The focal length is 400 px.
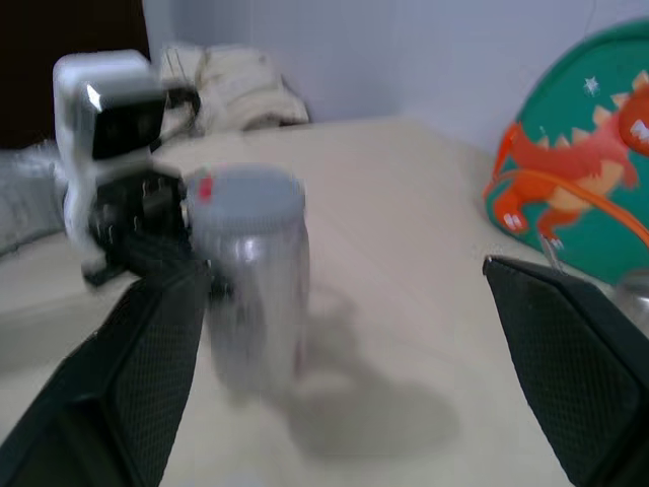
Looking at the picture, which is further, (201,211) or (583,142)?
(583,142)

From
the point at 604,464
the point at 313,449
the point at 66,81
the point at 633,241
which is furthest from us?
the point at 633,241

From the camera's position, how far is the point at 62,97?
194 mm

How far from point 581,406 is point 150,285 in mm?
80

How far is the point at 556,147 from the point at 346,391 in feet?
1.286

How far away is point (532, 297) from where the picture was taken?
8.1cm

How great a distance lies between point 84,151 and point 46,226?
9.2 cm

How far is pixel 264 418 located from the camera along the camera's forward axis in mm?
295

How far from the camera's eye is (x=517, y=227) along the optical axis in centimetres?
49.2

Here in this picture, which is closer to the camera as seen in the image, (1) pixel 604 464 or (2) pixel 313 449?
(1) pixel 604 464

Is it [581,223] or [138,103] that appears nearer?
[138,103]

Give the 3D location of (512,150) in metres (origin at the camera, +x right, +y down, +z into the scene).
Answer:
(0.262, -0.117, 0.518)

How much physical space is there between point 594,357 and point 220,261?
0.156 meters

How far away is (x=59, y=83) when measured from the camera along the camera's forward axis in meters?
0.193

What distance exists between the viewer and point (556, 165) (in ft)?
1.564

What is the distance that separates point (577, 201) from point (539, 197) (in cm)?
3.9

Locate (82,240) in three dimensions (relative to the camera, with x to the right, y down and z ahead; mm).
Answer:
(-131, 1, 229)

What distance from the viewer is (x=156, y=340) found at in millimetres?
70

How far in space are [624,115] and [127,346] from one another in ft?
1.817

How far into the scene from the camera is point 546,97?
0.494m

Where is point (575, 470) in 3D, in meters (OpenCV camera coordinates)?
(0.045, 0.039, 0.067)

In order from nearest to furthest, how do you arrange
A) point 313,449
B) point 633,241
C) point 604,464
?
point 604,464 → point 313,449 → point 633,241

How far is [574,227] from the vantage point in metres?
0.453
